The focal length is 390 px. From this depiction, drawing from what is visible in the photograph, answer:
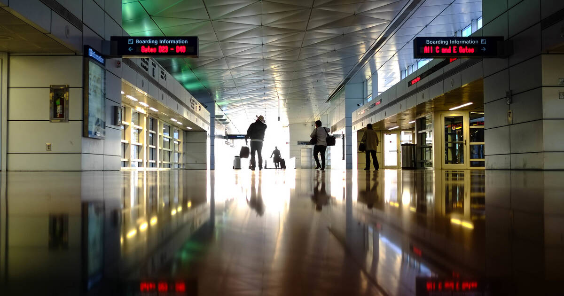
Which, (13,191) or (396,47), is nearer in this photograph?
(13,191)

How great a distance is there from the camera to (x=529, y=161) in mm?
10719

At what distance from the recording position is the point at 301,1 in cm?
1425

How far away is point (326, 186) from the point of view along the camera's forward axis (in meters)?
3.43

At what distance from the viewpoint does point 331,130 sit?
38312mm

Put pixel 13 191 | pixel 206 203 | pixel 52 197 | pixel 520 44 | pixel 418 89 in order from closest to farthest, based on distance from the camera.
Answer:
pixel 206 203 < pixel 52 197 < pixel 13 191 < pixel 520 44 < pixel 418 89

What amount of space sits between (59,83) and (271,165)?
1807 inches

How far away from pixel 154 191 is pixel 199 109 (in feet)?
85.9

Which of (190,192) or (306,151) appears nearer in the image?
(190,192)

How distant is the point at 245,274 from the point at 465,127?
2058 cm

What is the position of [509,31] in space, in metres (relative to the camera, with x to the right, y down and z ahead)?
(6.67, -3.41, 11.45)

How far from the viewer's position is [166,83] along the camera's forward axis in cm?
1895

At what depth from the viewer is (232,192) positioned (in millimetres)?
2594

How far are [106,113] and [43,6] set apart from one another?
12.9 ft

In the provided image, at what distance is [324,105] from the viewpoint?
38594mm

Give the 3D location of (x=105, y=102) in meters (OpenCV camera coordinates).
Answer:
(-5.24, -1.36, 11.58)

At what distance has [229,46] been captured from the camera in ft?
62.4

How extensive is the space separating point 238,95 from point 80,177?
25644 mm

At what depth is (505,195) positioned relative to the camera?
2416 millimetres

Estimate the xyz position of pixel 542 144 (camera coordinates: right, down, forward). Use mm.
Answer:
(6746, -104, 10133)

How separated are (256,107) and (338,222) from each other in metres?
37.4

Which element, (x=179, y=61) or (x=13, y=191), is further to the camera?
(x=179, y=61)

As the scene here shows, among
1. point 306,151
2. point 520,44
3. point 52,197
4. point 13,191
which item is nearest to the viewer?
point 52,197
